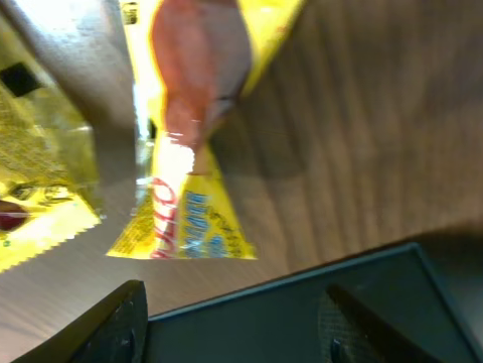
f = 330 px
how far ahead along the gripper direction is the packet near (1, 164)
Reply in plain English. Something like 0.7 inches.
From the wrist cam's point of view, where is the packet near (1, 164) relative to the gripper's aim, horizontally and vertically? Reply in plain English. Shift it 2.6 inches to the left and 1.4 inches up.
